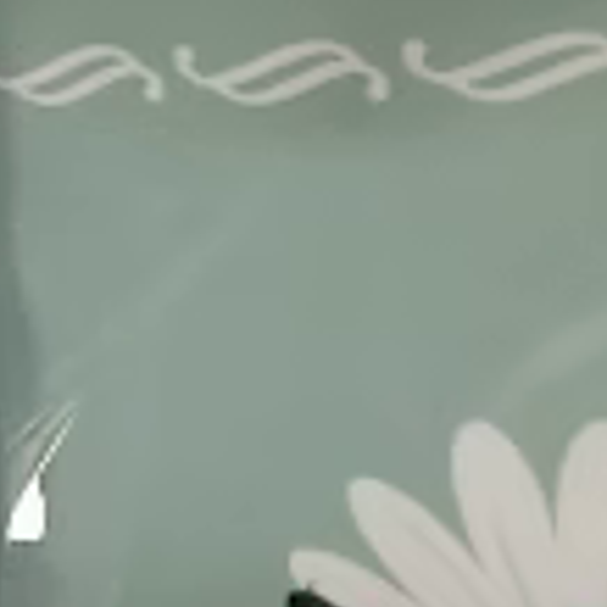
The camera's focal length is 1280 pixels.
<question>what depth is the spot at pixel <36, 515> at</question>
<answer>26.2 cm.</answer>
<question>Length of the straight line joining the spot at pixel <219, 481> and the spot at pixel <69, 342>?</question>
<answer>3.9 cm.</answer>
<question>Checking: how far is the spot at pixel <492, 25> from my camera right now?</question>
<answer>19.2 cm.</answer>
